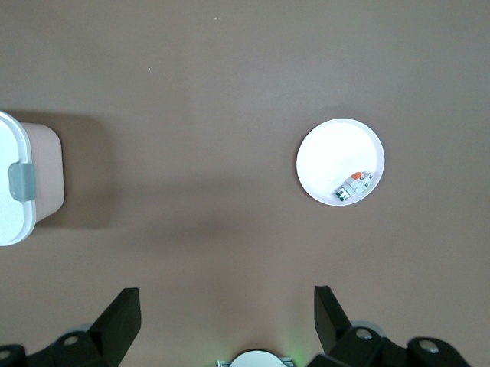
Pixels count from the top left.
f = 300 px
For a two-finger grasp, how wide is the white plate @ (x=341, y=148)?
7 inches.

How far back from the lens is the white plate @ (x=341, y=148)?
25 inches.

